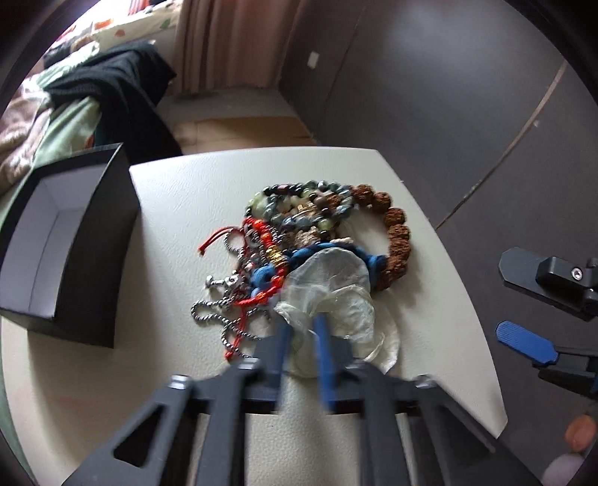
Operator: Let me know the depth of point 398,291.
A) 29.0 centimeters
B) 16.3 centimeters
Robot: B)
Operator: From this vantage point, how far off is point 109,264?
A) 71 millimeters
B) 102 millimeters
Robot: B)
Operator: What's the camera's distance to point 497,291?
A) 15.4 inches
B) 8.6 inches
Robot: A)
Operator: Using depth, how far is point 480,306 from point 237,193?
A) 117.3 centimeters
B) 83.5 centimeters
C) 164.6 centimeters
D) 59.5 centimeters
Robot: D)
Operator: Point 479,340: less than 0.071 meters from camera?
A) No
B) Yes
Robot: A)
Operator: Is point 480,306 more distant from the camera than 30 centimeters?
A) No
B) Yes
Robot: B)
